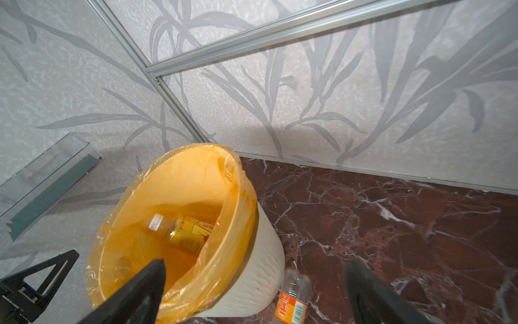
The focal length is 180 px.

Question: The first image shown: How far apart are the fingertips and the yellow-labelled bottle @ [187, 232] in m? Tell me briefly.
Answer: Around 0.322 m, I'd say.

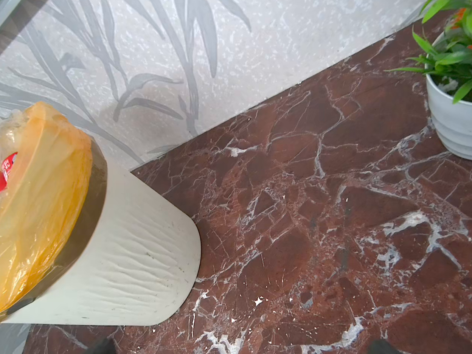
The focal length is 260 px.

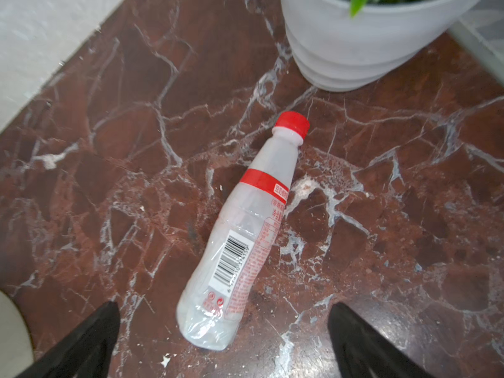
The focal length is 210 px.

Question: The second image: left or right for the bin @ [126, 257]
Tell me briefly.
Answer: Left, I think.

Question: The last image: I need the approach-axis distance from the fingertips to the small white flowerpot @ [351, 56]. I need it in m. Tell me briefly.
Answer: 0.098 m ahead.

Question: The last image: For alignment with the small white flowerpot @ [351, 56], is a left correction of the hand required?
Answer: No.

